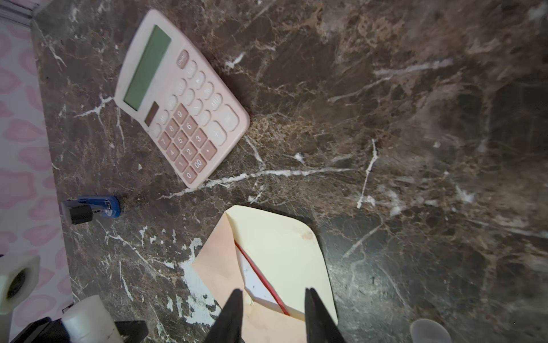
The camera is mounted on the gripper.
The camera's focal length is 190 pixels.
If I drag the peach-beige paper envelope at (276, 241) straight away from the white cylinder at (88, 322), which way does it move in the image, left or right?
Right.
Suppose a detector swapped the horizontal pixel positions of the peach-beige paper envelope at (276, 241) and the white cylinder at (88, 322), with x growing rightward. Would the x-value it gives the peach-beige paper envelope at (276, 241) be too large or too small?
Too small.
